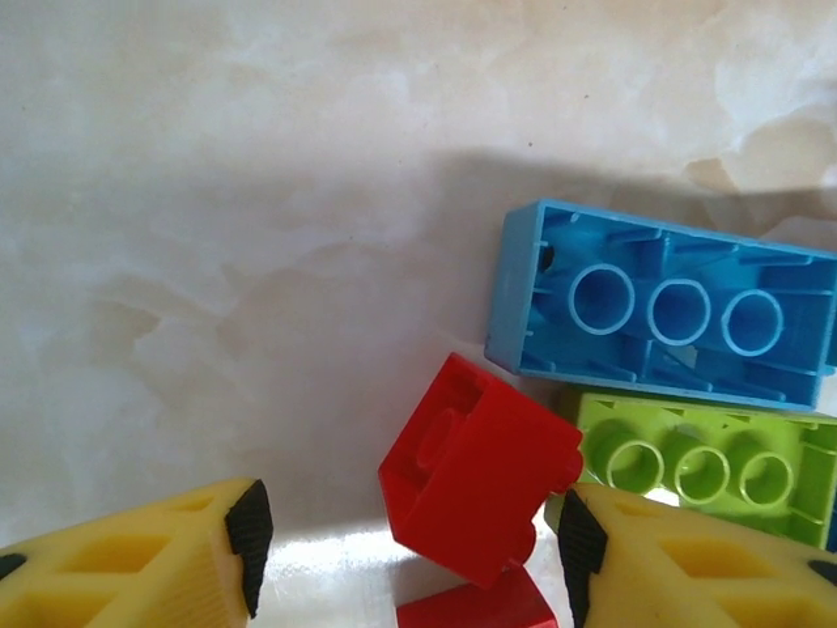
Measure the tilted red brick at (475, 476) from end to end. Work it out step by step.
Physical size ≈ 3.1 cm
Edge pixels: (425, 556), (525, 397)
Size in the image = √((525 - 425)² + (556 - 397)²) = 188 px
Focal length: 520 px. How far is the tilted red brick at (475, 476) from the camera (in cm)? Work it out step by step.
Distance from the camera = focal length · physical size / size in the image = 520 · 3.1 / 188 = 8.6 cm
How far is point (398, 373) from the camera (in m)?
0.113
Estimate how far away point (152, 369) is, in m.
0.106
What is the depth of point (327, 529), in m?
0.113
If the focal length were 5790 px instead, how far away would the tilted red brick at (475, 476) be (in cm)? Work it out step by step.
Distance from the camera = focal length · physical size / size in the image = 5790 · 3.1 / 188 = 95.5 cm
